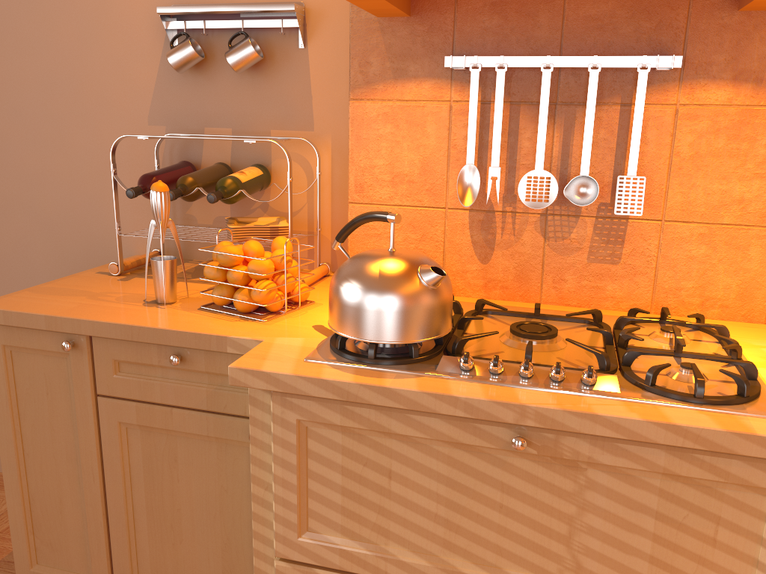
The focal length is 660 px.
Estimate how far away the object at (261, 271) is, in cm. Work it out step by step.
Opposite edges: (247, 270), (274, 270)
Real size: about 6.1 cm
Size in pixels = 274 - 247 = 27 px
Distance from the camera = focal length * real size / size in pixels = 660 * 6.1 / 27 = 149.1 cm
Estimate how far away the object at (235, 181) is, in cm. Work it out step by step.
Opposite edges: (207, 200), (269, 171)
Real size: about 18.2 cm
Size in pixels = sqrt((269 - 207)^2 + (200 - 171)^2) = 68 px
Distance from the camera = focal length * real size / size in pixels = 660 * 18.2 / 68 = 176.6 cm
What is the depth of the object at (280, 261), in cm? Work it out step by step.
Opposite edges: (269, 258), (292, 258)
Real size: about 5.2 cm
Size in pixels = 292 - 269 = 23 px
Distance from the camera = focal length * real size / size in pixels = 660 * 5.2 / 23 = 149.2 cm
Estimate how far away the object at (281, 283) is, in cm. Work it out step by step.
Opposite edges: (274, 281), (295, 281)
Real size: about 4.9 cm
Size in pixels = 295 - 274 = 21 px
Distance from the camera = focal length * real size / size in pixels = 660 * 4.9 / 21 = 154.0 cm
